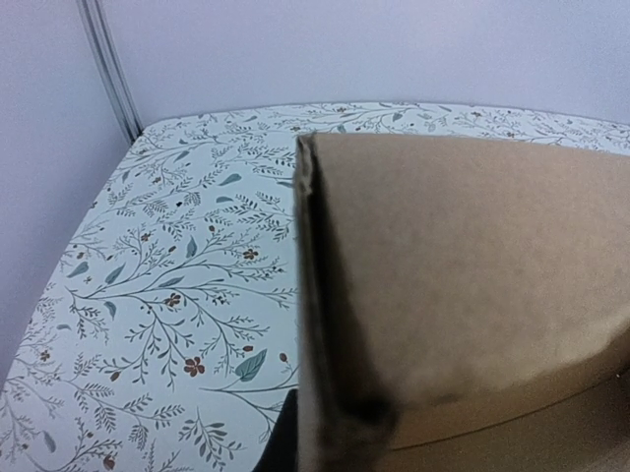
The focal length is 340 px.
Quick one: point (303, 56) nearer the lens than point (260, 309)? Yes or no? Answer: No
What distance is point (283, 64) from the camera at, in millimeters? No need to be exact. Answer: 514 mm
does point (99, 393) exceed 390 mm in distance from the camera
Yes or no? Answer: No
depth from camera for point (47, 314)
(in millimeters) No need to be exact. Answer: 293 mm
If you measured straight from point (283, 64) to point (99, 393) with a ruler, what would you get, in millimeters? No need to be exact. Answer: 527 mm
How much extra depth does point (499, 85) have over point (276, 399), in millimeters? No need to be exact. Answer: 273 mm
